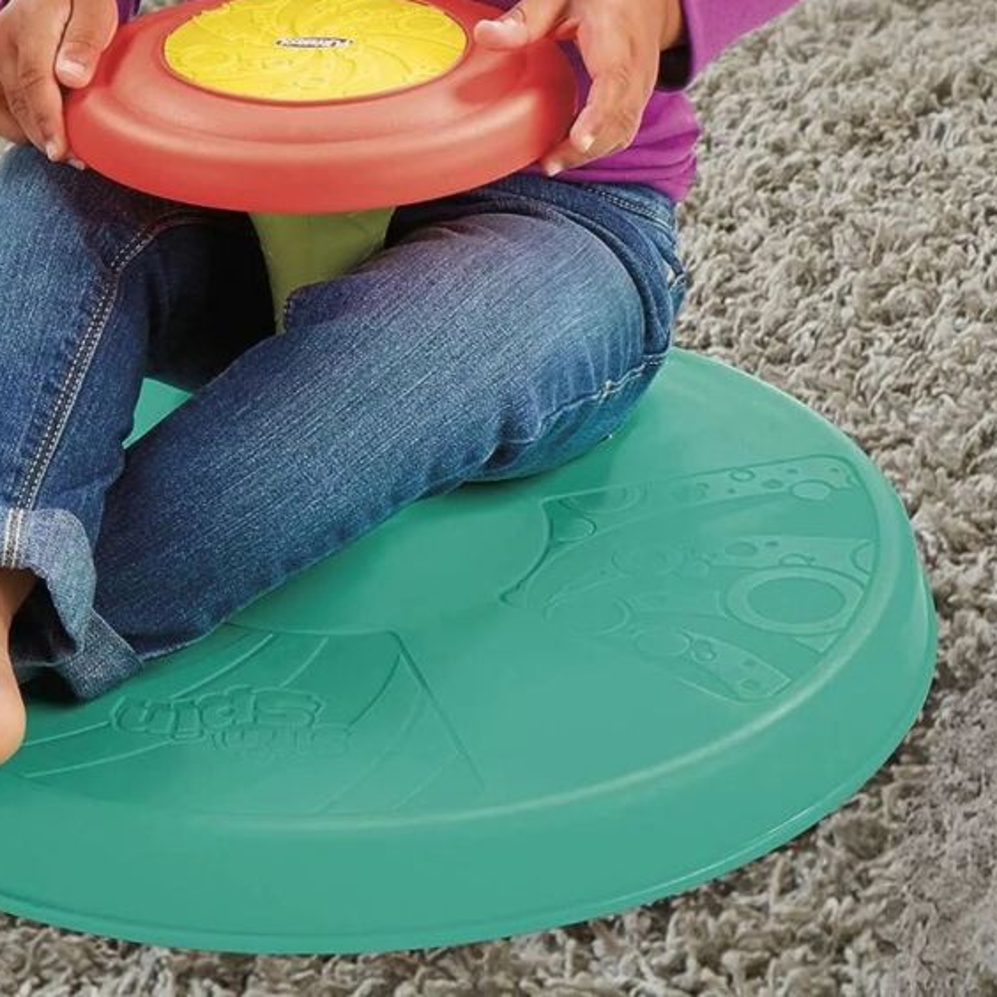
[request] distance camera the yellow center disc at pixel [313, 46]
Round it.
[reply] 125 centimetres.
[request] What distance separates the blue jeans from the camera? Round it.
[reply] Roughly 123 centimetres.
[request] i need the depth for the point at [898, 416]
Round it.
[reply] About 150 centimetres from the camera.
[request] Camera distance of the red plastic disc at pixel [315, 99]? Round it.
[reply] I'd say 120 centimetres.
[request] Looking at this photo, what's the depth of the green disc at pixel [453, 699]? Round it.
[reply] Close to 122 centimetres.
